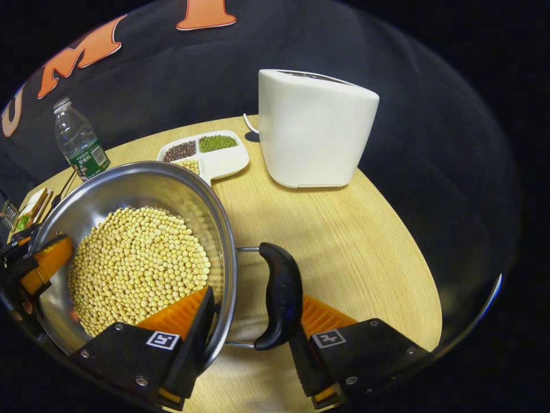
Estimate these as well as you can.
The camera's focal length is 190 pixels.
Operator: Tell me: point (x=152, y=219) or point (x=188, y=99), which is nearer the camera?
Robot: Point (x=152, y=219).
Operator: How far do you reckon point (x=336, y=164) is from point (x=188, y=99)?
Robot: 450 mm.
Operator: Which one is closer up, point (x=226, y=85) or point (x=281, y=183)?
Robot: Point (x=281, y=183).
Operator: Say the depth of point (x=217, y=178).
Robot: 233 mm.
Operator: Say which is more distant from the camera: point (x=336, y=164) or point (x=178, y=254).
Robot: Point (x=336, y=164).
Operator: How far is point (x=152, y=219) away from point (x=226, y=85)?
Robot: 454 mm.
